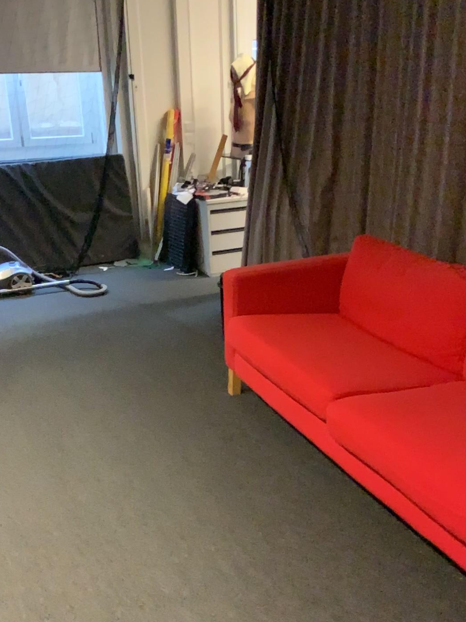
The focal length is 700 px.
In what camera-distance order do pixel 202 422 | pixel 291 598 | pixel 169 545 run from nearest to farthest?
1. pixel 291 598
2. pixel 169 545
3. pixel 202 422

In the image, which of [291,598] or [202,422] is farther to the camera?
[202,422]

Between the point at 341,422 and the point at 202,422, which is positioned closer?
the point at 341,422

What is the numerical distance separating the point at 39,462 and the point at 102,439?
11.8 inches

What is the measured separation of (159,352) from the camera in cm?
405

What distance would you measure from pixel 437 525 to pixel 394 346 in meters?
1.12

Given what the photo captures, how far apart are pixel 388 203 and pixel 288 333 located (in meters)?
1.14

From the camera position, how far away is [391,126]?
3697 mm

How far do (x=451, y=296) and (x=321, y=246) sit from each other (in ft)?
5.21

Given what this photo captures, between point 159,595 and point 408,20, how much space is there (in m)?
2.89

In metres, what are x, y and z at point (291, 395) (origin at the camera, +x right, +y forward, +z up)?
(0.24, 2.83, -0.35)

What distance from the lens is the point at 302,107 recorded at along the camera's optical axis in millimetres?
4259

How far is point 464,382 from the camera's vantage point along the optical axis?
268cm

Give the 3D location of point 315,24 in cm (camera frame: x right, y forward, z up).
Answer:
(47, 410, 164)

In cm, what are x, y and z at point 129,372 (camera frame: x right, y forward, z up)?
(-56, 379, -34)

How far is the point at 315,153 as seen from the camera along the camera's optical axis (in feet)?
13.8

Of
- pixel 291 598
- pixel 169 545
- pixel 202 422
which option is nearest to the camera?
pixel 291 598

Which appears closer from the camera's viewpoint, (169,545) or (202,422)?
(169,545)

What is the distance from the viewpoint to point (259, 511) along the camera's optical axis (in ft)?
8.30

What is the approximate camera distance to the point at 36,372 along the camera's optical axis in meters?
3.81

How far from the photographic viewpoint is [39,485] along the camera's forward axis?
108 inches

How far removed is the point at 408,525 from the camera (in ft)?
7.41

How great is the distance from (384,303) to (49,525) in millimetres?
1693
